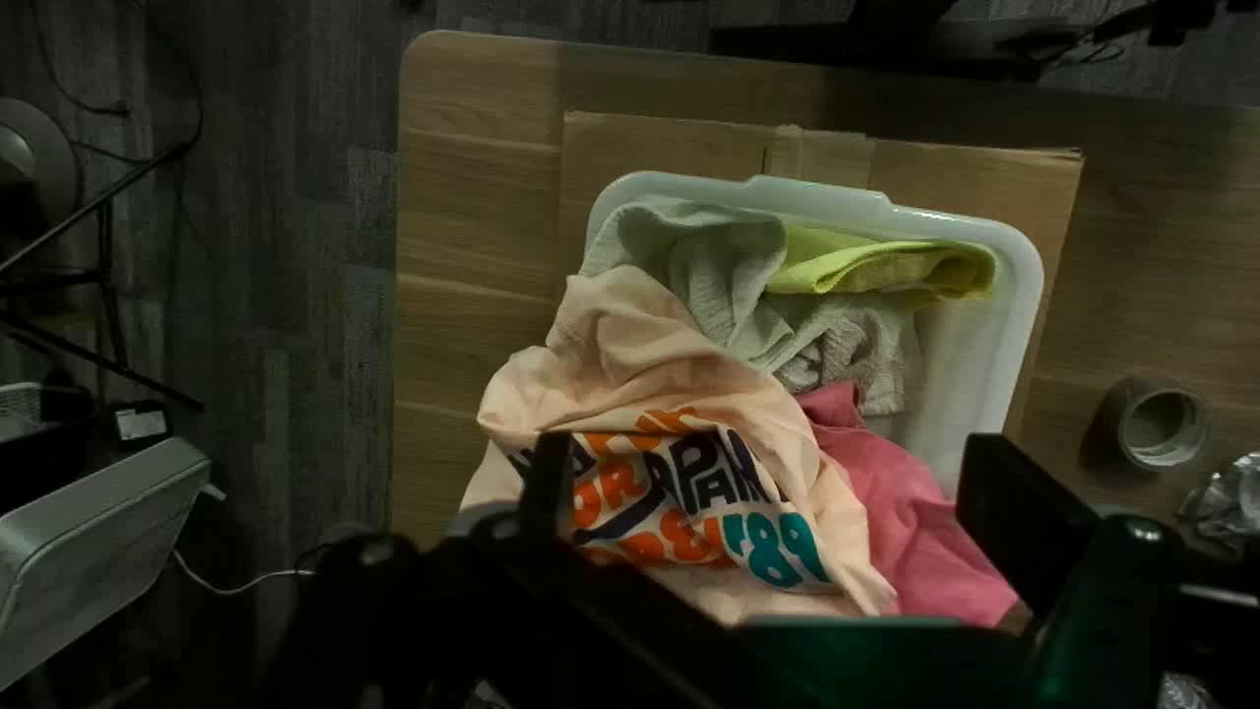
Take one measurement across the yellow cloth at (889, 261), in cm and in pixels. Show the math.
True span ≈ 12.3 cm
Endpoints: (786, 258), (994, 266)
Apparent span = √((994 - 786)² + (266 - 258)²) = 208 px
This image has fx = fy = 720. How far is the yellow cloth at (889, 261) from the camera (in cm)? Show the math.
Depth = focal length · true span / apparent span = 720 · 12.3 / 208 = 42.6 cm
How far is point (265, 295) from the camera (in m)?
1.748
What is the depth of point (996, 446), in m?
0.147
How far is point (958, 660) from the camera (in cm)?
8.9
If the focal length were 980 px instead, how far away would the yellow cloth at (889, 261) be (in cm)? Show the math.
Depth = focal length · true span / apparent span = 980 · 12.3 / 208 = 58.0 cm
